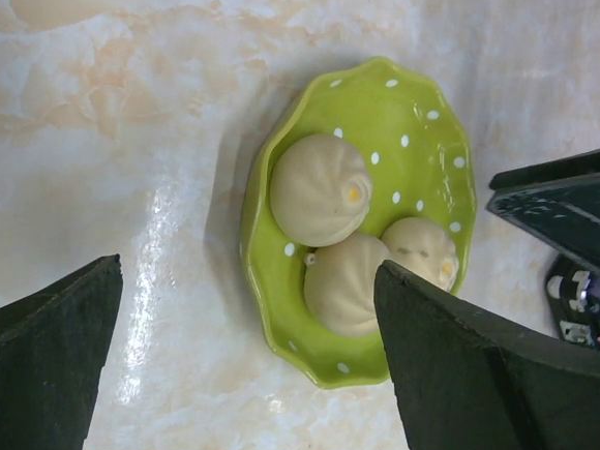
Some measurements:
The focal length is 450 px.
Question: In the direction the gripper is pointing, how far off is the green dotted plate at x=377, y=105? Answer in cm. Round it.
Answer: ~14 cm

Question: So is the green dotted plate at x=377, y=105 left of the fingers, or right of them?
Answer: right

